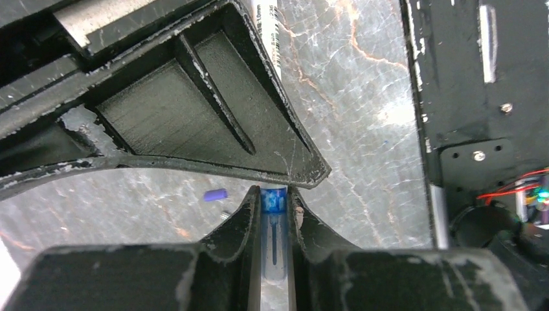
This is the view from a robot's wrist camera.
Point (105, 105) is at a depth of 9.6 centimetres.
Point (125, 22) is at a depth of 7.9 centimetres.
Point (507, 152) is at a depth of 28.8 centimetres.
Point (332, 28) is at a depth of 29.2 centimetres.
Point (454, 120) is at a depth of 29.4 centimetres.
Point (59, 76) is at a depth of 7.8 centimetres.
